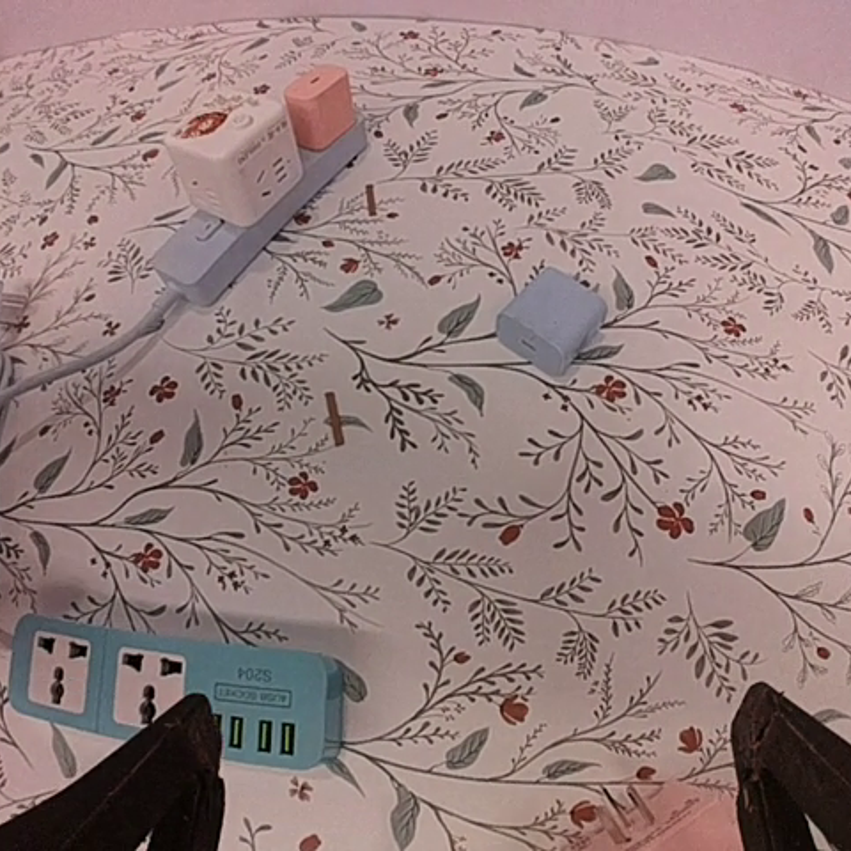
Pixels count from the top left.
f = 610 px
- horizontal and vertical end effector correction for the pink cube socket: 91 millimeters to the left / 130 millimeters up
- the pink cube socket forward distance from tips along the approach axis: 313 millimeters
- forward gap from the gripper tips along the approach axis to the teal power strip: 83 millimeters
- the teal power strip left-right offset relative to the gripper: 159 millimeters to the left
